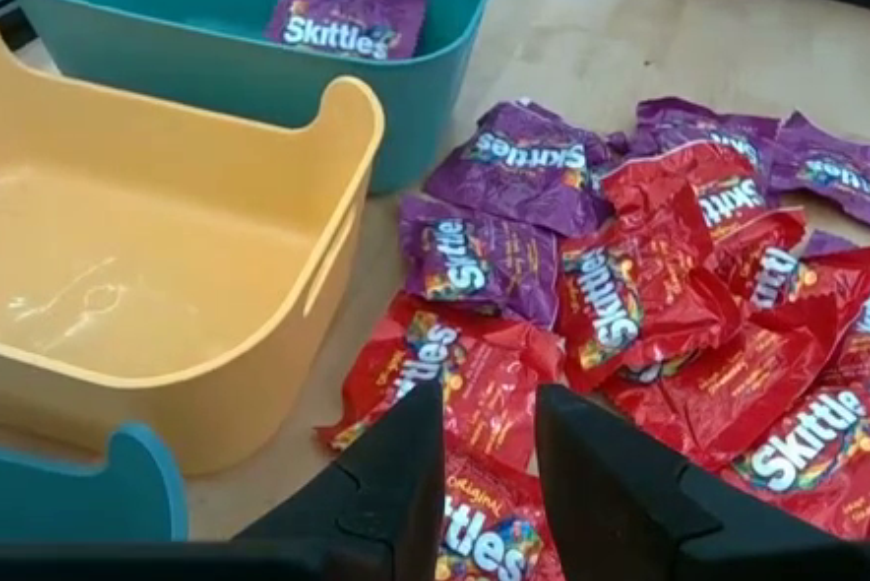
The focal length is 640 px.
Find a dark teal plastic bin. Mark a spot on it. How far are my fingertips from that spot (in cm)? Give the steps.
Where the fingertips would meet: at (499, 415), depth ≈ 11.0 cm
Dark teal plastic bin: at (148, 24), depth ≈ 24.5 cm
Forward = object depth - fingertip depth = 24.5 - 11.0 = 13.5 cm
Right of the fingertips ≈ -12.3 cm
Down from the fingertips ≈ -12.8 cm
Distance = √(forward² + right² + down²) = √(13.5² + (-12.3)² + (-12.8)²) = 22.3 cm
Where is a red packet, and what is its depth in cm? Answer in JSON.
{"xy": [489, 355], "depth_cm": 24.3}
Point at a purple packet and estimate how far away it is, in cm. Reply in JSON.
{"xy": [359, 20], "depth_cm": 34.8}
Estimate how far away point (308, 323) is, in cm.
19.3
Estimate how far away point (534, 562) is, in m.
0.19
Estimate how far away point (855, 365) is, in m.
0.24
